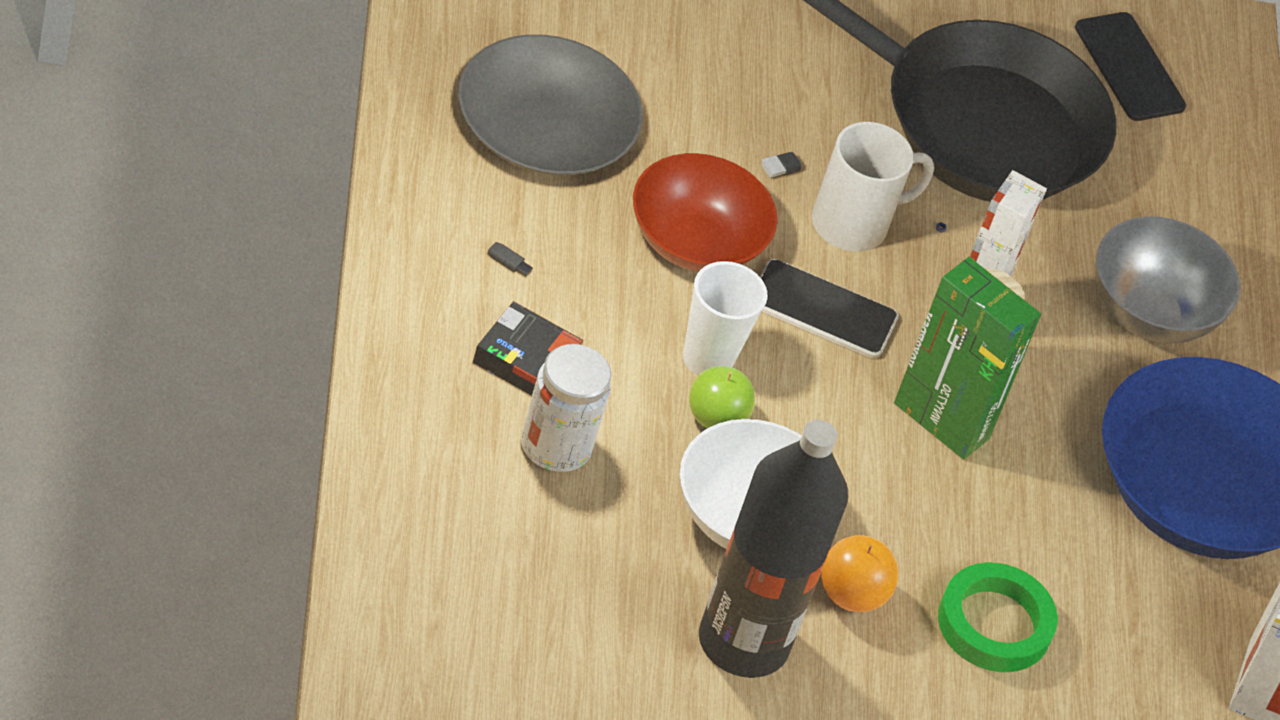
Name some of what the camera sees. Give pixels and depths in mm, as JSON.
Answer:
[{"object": "pan", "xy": [992, 102], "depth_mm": 4690}]

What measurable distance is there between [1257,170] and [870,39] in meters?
0.432

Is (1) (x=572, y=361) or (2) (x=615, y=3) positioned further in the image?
(2) (x=615, y=3)

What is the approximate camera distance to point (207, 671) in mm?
5141

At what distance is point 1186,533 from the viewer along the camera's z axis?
4.370 m

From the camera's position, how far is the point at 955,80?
4700 millimetres

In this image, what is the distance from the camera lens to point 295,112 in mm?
5713

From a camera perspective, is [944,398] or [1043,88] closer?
[944,398]

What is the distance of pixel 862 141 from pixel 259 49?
1.458 meters

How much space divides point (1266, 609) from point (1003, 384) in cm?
32.8

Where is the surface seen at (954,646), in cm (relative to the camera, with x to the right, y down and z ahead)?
(29.5, 26.8, 422.3)

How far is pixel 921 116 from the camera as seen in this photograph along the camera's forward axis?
4.657m

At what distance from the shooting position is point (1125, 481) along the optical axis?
439.6 centimetres

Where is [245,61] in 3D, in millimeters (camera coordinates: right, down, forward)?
(-503, -381, 5751)

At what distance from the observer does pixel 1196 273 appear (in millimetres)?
4566

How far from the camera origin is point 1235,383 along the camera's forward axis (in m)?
4.472

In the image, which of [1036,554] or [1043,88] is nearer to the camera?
[1036,554]

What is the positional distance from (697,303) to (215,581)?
1112 millimetres
